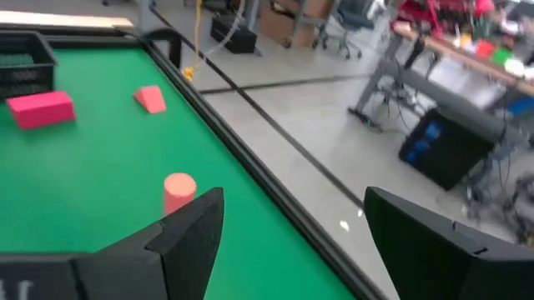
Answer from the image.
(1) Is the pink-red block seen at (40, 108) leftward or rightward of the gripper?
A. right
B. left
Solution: B.
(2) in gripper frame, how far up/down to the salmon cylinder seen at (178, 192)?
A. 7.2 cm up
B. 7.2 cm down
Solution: B.
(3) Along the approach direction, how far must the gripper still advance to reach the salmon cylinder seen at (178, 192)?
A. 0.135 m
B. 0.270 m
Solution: A.
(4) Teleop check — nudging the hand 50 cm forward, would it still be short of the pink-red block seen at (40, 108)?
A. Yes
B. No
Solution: B.
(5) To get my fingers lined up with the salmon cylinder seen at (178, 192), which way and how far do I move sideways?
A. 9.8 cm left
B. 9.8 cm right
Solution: A.
